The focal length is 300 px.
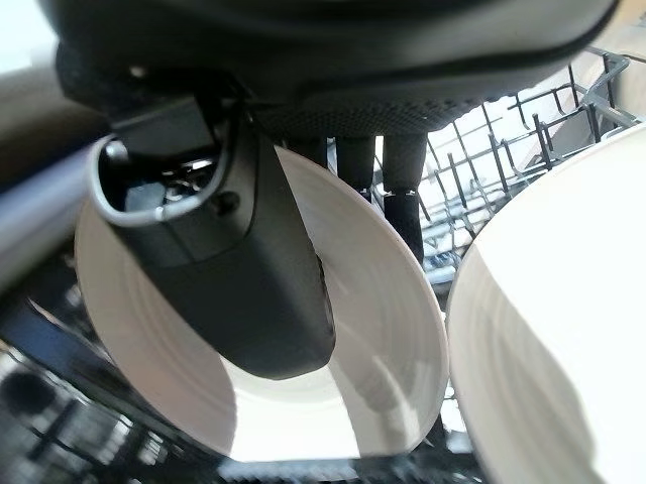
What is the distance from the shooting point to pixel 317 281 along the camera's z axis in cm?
9.4

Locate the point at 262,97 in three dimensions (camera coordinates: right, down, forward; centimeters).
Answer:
(-1.2, -3.3, 6.4)

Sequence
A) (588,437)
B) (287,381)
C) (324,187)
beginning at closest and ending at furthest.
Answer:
1. (324,187)
2. (588,437)
3. (287,381)

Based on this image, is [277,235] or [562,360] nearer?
[277,235]

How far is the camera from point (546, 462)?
0.128 m

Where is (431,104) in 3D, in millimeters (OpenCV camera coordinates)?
(26, -35, 71)

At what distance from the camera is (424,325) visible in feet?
0.392

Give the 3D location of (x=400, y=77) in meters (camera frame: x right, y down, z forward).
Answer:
(0.015, -0.035, 0.060)

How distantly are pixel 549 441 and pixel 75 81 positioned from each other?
0.652ft

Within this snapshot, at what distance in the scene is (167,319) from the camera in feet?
0.562

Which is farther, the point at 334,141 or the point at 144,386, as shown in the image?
the point at 144,386

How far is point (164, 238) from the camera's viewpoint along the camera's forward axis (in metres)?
0.063

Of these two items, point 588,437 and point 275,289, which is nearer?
point 275,289

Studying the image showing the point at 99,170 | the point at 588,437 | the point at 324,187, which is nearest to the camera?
the point at 99,170

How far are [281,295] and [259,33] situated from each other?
5.3cm

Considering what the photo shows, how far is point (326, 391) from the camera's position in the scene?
0.168 metres

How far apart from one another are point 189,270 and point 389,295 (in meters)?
0.078

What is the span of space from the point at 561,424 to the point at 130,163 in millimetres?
187

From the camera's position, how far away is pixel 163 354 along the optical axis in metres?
0.173

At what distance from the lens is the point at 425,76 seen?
60 millimetres

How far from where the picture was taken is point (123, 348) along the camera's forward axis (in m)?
0.167

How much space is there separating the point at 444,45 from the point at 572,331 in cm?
15.1

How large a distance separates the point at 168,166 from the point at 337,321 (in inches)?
4.04
